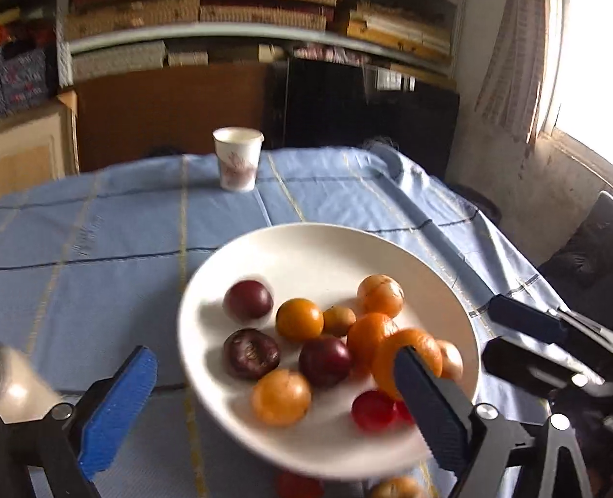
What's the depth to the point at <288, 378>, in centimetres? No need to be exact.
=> 18 centimetres
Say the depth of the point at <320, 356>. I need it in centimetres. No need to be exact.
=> 19 centimetres
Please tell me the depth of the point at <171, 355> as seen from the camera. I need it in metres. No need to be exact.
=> 0.21 metres
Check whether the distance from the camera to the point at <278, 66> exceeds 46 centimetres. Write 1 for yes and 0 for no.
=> 1
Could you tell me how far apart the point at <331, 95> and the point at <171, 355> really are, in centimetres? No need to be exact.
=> 119 centimetres
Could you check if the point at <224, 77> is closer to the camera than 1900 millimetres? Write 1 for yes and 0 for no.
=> 1
